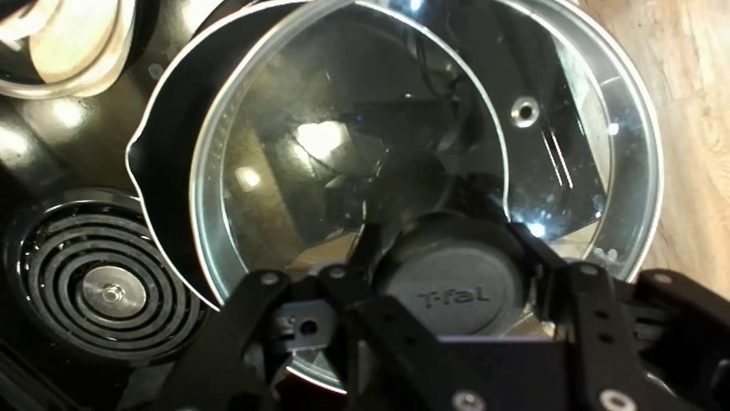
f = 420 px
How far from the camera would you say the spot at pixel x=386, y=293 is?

I'd say 14.3 centimeters.

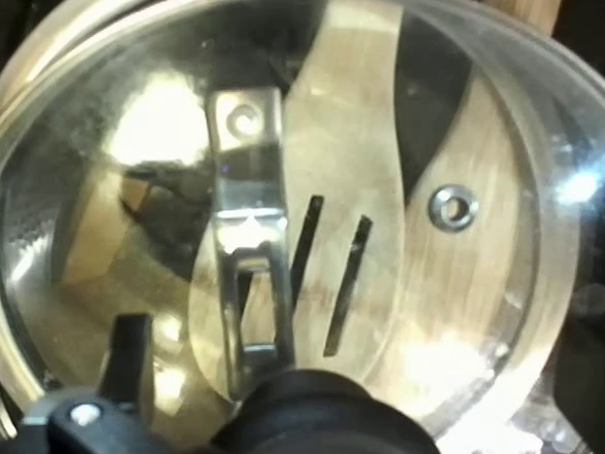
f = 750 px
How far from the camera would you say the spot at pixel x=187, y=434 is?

I'd say 22.3 centimeters.

